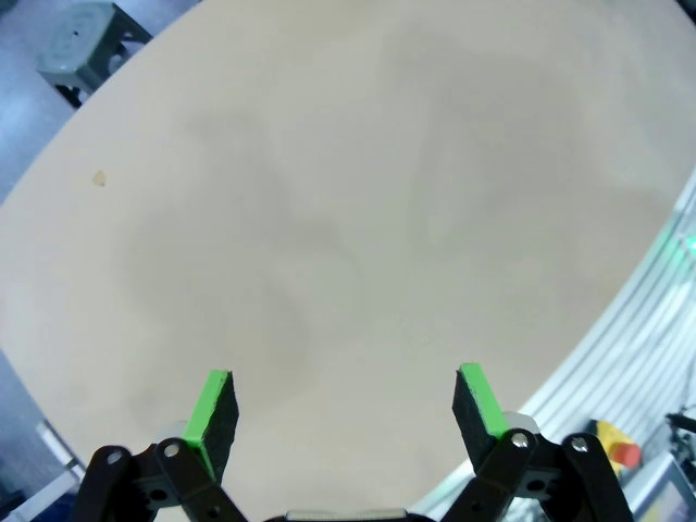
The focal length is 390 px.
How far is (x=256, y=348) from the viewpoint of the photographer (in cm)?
36.9

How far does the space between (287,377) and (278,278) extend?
97 mm

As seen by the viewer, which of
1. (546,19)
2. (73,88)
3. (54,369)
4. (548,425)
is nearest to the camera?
(54,369)

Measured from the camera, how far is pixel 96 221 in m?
0.362

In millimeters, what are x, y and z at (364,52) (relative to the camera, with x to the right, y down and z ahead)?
(20, -232, 384)

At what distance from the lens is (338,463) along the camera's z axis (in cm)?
37.0

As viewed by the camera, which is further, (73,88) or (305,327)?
(73,88)

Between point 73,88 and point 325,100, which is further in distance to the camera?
point 73,88

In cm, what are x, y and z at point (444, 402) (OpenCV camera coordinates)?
(9.9, 13.8, 37.8)

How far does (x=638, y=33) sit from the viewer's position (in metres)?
0.413

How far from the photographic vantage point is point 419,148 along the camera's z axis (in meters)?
0.383

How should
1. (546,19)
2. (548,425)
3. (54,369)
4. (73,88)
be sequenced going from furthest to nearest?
(73,88) > (548,425) > (546,19) > (54,369)

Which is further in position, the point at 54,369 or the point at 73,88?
the point at 73,88

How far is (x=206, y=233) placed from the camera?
369 millimetres

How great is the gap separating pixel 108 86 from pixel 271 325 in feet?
1.109

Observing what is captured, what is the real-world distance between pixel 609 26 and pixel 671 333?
0.536 m

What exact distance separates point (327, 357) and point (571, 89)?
1.398ft

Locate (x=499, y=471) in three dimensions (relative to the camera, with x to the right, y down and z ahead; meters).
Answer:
(0.038, 0.050, 0.083)

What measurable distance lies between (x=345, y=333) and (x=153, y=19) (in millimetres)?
1524

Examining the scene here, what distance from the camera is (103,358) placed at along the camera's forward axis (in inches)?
14.10

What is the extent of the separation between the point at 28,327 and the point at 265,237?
31.3 cm

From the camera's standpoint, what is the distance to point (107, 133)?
14.42 inches

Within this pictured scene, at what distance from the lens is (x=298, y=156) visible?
0.377 metres
